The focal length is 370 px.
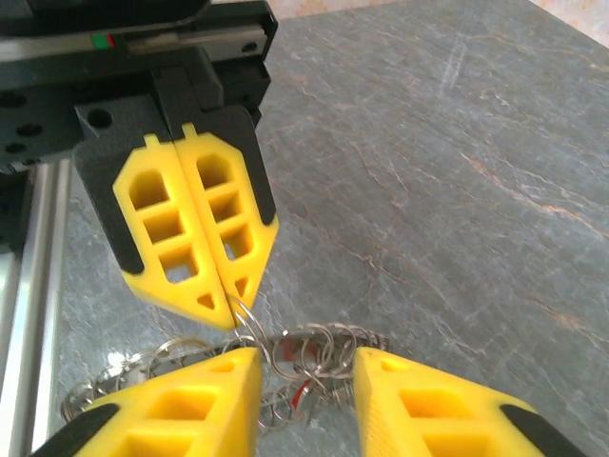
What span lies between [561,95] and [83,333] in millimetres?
559

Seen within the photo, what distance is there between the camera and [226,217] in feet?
0.427

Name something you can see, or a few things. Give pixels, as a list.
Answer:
- keyring (328, 346)
- red key (304, 385)

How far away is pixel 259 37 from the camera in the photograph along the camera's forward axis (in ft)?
0.442

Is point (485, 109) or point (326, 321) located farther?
point (485, 109)

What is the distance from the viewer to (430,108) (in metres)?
0.435

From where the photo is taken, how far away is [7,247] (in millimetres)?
311

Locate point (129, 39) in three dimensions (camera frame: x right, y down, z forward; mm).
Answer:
(-54, -56, 111)

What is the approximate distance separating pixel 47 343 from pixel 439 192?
346mm

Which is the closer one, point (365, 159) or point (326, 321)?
point (326, 321)

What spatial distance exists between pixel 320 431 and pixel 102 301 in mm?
190

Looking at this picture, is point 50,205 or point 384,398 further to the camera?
point 50,205

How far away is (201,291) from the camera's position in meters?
0.116

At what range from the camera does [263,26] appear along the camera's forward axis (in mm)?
135

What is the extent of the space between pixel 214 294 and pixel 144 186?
1.56 inches

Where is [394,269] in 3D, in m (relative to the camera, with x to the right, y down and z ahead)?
(0.070, 0.036, 0.302)

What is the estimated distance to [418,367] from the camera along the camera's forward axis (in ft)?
0.258

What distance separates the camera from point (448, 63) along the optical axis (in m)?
0.494
